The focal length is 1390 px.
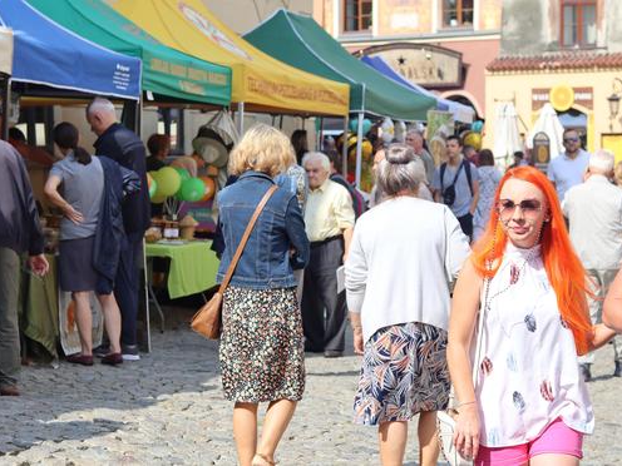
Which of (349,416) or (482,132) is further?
(482,132)

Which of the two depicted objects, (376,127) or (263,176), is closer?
(263,176)

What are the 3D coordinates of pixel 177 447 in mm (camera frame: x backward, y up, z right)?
(-6948, -1073, -666)

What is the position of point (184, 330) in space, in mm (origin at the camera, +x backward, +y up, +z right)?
(-12217, -852, -1105)

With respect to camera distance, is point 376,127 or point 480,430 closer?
point 480,430

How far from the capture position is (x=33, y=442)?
6572mm

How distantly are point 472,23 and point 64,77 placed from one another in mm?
32840

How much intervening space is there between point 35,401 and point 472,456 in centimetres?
438

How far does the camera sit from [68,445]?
659 cm

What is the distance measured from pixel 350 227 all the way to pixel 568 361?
6.30m

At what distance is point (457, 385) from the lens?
161 inches

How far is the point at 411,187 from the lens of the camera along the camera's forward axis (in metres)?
5.93

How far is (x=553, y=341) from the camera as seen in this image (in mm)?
4118

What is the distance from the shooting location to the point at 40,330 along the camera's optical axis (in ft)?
31.3

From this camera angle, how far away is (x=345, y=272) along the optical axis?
596 cm

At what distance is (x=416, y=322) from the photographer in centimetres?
560

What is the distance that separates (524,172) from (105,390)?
16.8ft

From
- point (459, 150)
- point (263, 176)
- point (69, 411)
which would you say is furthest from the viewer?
point (459, 150)

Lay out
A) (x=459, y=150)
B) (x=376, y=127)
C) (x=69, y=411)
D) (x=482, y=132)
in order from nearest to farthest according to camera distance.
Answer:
1. (x=69, y=411)
2. (x=459, y=150)
3. (x=376, y=127)
4. (x=482, y=132)

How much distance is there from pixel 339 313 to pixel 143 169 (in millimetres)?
2014

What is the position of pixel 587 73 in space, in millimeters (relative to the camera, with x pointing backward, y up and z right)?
(-37513, 4304, 7443)

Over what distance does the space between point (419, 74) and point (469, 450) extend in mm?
37617

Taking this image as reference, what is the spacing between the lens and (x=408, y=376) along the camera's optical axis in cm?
556
